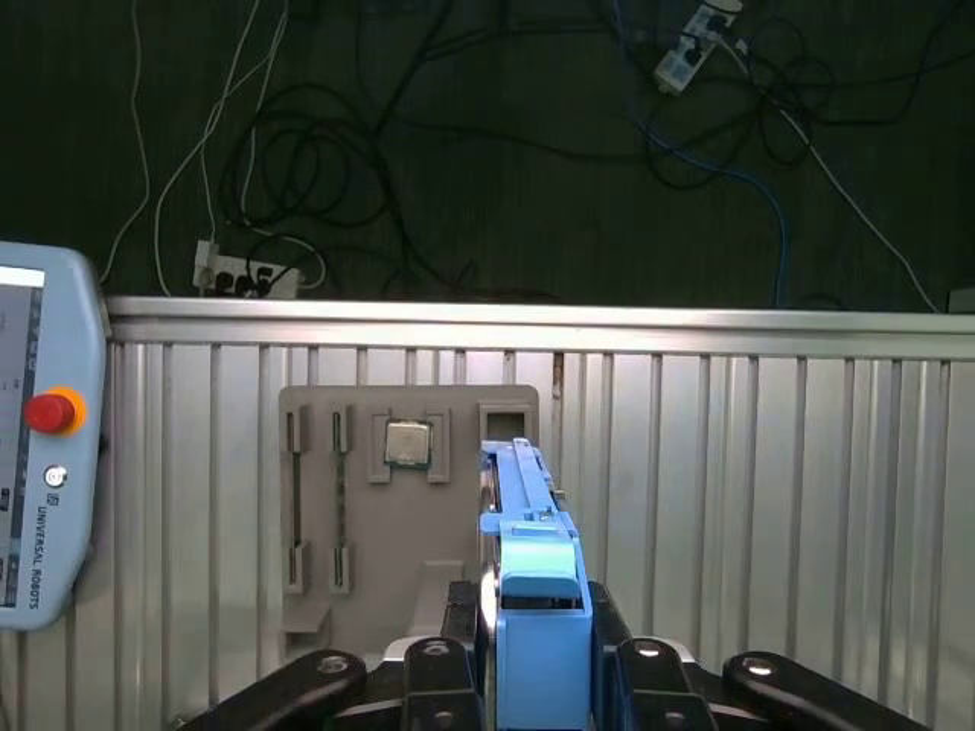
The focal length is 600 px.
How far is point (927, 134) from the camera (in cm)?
132.0
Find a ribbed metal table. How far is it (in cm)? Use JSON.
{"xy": [762, 457], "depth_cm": 49.5}
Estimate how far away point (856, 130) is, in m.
1.319
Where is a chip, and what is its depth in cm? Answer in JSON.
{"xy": [404, 442], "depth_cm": 47.3}
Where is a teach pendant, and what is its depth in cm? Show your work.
Position in the image: (38, 457)
Edge pixels: (54, 247), (54, 620)
Span in the image = 620 - 247 = 373 px
Physical span ≈ 28.8 cm
Distance from the camera = focal length · physical span / span in the image = 600 · 28.8 / 373 = 46.3 cm
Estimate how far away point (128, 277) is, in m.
1.334
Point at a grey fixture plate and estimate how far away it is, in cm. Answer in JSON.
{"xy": [314, 457], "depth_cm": 48.4}
